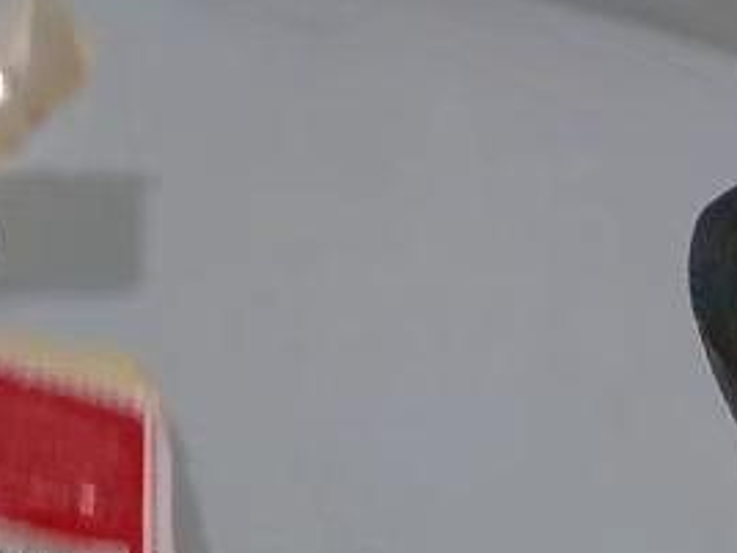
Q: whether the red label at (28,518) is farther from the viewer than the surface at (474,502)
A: No
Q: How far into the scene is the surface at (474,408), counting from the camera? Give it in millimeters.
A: About 338 millimeters
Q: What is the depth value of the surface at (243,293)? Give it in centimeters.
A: About 35.5 centimeters
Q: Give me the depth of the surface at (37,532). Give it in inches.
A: About 8.7 inches
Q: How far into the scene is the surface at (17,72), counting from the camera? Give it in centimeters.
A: About 31.2 centimeters
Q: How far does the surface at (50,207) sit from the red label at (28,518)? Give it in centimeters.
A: About 16.2 centimeters
